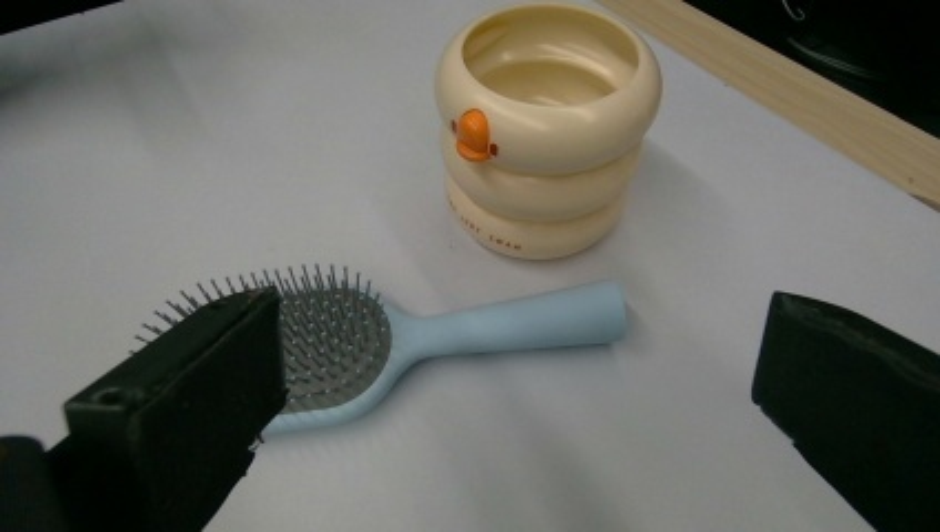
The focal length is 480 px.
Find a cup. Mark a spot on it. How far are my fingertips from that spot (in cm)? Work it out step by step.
Where the fingertips would meet: pixel (507, 294), depth ~ 11.2 cm
Cup: pixel (548, 125), depth ~ 19.3 cm
Ahead = object depth - fingertip depth = 19.3 - 11.2 = 8.1 cm
Right of the fingertips ~ 2.3 cm
Down from the fingertips ~ -6.3 cm
Total distance = sqrt(ahead**2 + right**2 + down**2) = sqrt(8.1**2 + 2.3**2 + (-6.3)**2) = 10.5 cm
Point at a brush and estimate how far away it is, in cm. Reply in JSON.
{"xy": [424, 338], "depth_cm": 23.3}
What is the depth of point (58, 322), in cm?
25.9
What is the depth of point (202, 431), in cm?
6.3
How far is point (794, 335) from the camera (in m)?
0.075
